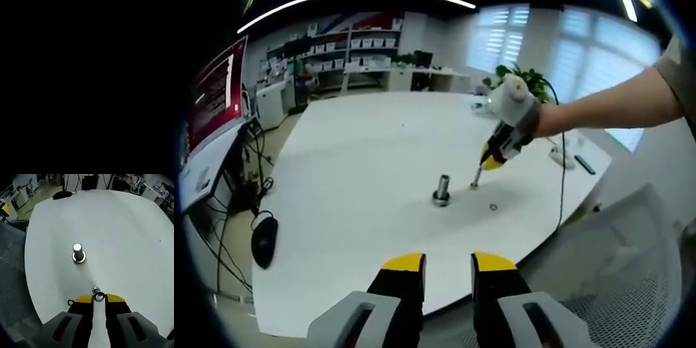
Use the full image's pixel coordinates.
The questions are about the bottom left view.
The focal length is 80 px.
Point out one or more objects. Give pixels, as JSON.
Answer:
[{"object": "thin threaded stud", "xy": [95, 290]}, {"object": "mesh chair", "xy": [4, 282]}, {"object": "small steel washer", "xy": [99, 297]}]

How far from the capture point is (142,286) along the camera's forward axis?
0.187 m

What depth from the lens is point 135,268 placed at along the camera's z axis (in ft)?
0.666

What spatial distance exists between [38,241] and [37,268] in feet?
0.303

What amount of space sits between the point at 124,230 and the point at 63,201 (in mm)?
333

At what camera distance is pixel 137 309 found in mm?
166

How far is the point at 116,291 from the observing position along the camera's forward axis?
184mm

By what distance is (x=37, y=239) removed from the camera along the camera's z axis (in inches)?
8.84

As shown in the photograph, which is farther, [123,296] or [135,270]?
[135,270]

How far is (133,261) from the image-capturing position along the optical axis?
0.209 meters

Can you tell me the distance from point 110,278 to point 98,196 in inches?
16.52

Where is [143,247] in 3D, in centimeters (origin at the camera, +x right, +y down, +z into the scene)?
(20.9, -5.3, 22.6)

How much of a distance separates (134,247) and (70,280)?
230 millimetres

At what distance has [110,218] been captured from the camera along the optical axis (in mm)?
257

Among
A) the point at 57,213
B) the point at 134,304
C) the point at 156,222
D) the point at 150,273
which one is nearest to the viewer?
the point at 134,304

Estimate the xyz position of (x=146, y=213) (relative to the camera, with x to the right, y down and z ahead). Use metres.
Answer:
(0.360, -0.303, 0.301)

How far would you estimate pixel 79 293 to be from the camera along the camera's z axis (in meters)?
0.183

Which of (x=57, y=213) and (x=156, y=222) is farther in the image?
(x=156, y=222)
